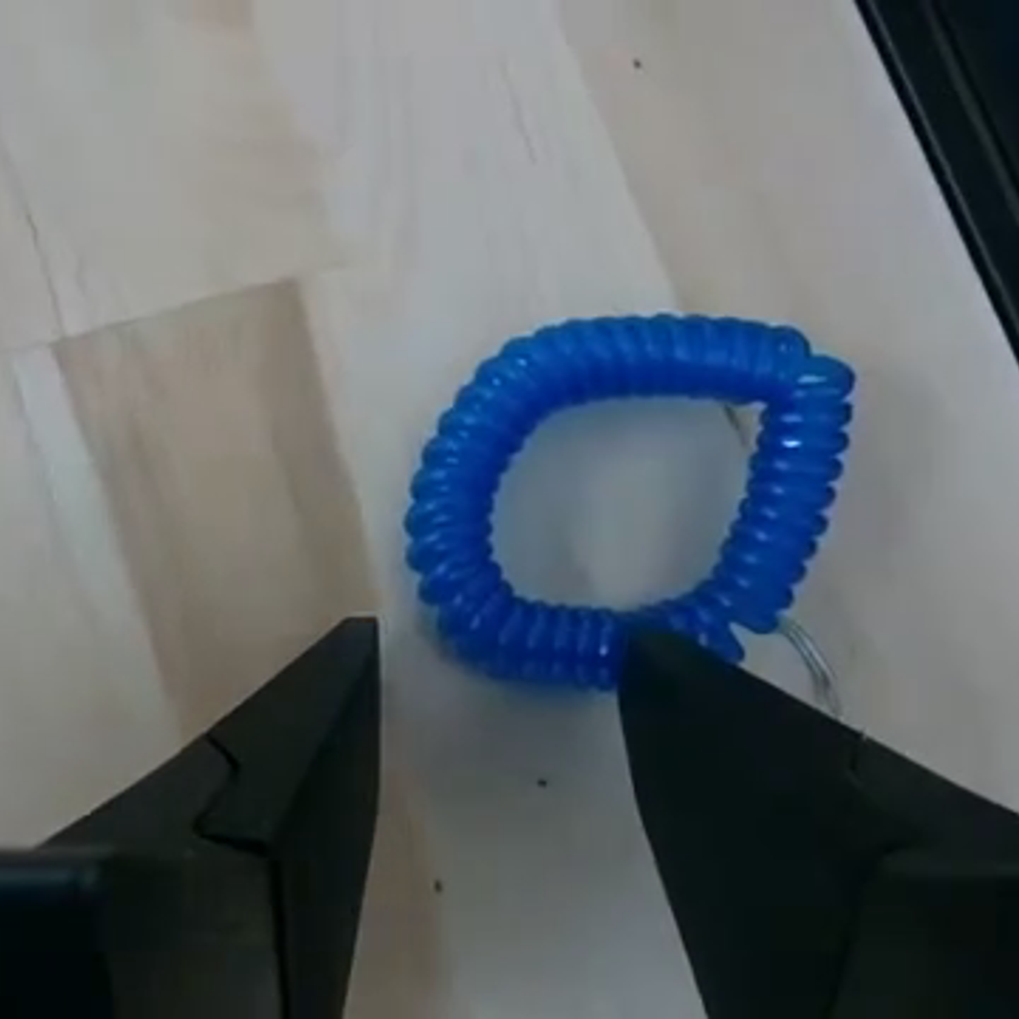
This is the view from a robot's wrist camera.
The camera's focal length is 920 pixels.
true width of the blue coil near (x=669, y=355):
2.0 in
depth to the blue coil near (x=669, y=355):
4.5 in
